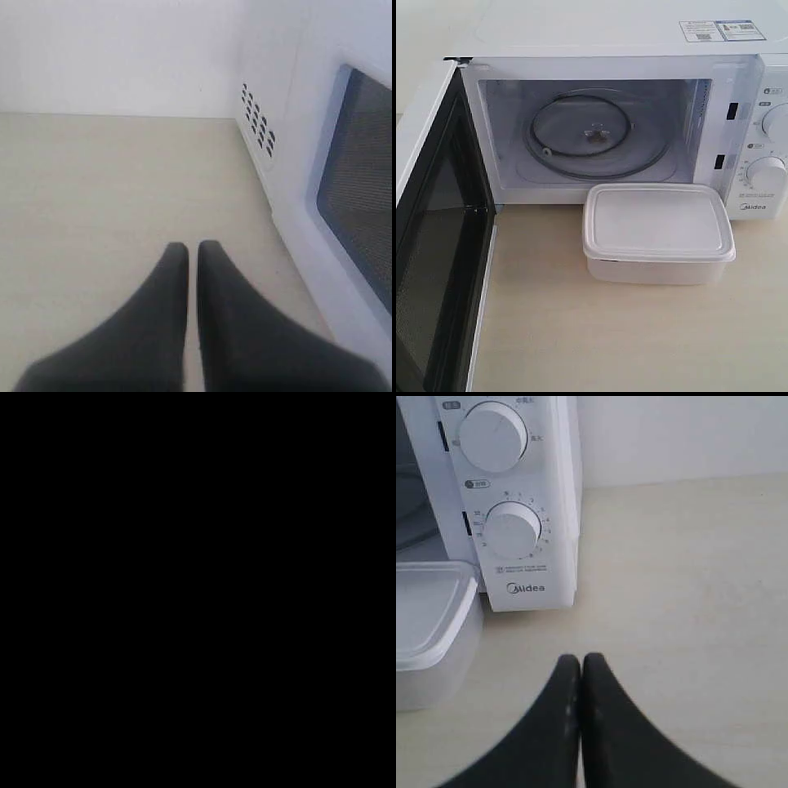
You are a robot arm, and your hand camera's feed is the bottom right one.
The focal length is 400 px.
Measure the sideways offset of the dials at <513, 529> from the jaws.
left 54 mm
Work out how far the dials at <513, 529> is from the camera's viewpoint.
approximately 326 mm
